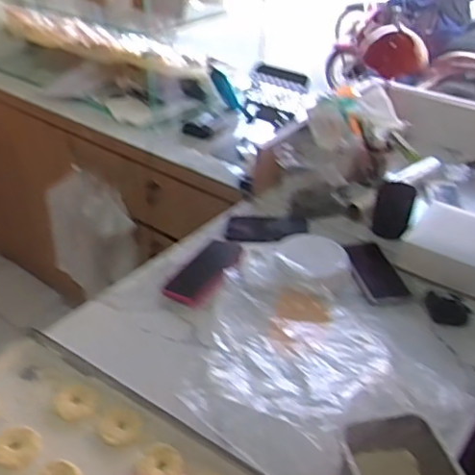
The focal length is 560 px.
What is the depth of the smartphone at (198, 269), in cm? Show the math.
Edges: (174, 300), (237, 242)
Real size across the view ~ 15.4 cm
Apparent size = sqrt((237 - 174)**2 + (300 - 242)**2) = 86 px
Distance from the camera = focal length * real size / apparent size = 560 * 15.4 / 86 = 100.3 cm
